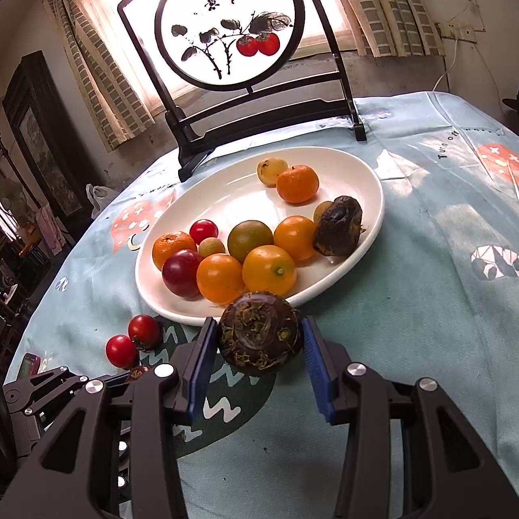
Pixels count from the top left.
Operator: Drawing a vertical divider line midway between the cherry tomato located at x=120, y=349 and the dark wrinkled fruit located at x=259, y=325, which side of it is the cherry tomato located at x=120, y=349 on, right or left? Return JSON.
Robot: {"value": "left"}
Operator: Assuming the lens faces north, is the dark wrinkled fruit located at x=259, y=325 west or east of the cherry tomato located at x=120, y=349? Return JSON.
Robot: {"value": "east"}
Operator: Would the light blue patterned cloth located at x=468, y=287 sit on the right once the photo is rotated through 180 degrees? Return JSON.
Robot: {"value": "no"}
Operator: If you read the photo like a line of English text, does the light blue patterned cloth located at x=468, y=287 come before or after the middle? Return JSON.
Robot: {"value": "after"}
